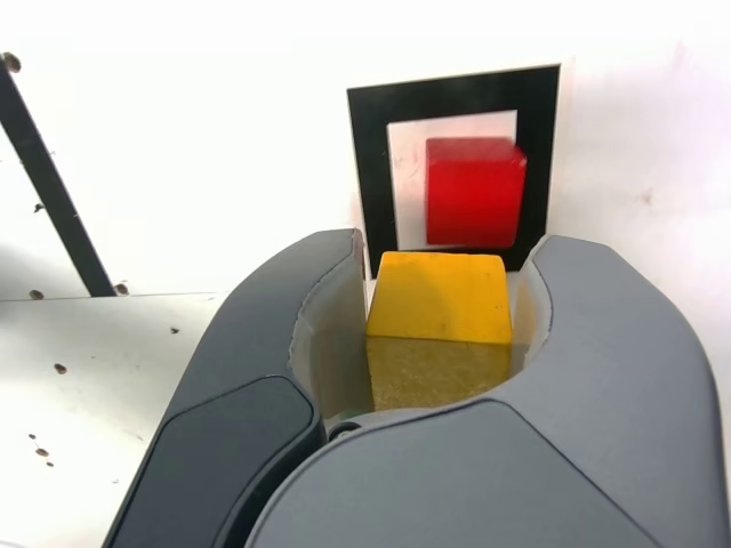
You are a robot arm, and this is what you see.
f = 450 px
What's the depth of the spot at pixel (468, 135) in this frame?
Around 218 mm.
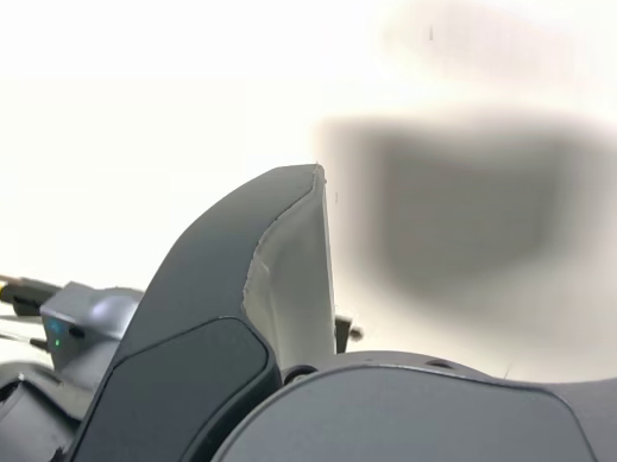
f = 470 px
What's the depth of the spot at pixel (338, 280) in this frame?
Around 261 mm.
